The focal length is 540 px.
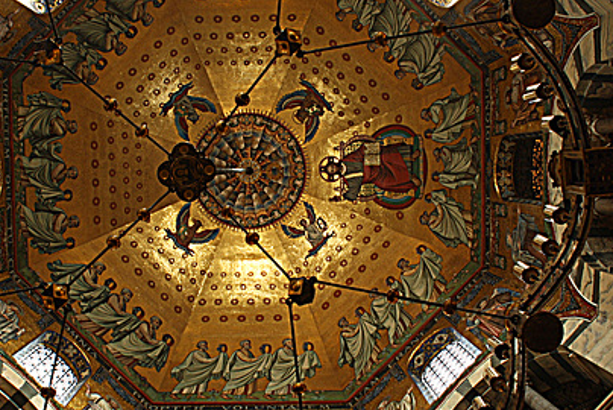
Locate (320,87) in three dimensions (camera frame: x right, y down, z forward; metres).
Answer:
(0.32, -2.90, 13.48)

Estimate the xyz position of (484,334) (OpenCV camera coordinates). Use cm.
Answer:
(347, 255, 1116)

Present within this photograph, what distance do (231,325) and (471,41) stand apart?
8518 mm

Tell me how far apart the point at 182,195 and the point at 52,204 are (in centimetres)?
523

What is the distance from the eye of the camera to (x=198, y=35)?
12.6m

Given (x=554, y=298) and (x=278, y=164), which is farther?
(x=278, y=164)

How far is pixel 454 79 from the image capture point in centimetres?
1212

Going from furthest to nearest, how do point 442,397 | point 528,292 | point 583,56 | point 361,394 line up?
point 361,394
point 442,397
point 583,56
point 528,292

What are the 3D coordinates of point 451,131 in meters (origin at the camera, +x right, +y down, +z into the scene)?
(3.13, -1.61, 12.27)

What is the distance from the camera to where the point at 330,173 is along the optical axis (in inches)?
540

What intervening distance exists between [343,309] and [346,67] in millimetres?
5848

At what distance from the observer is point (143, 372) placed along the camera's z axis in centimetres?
1258

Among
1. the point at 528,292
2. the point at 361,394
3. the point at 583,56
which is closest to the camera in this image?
the point at 528,292

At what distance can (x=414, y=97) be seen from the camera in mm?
12738

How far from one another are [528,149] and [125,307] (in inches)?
376

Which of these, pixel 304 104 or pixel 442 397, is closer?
pixel 442 397

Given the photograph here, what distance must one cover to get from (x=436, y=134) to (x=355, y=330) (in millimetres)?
4981

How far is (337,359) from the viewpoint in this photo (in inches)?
523

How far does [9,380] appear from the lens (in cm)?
999

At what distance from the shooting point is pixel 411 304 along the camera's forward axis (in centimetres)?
1284

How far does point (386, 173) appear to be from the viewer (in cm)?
1324

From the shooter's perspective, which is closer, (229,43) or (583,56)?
(583,56)

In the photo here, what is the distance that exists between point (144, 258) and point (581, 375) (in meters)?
9.56
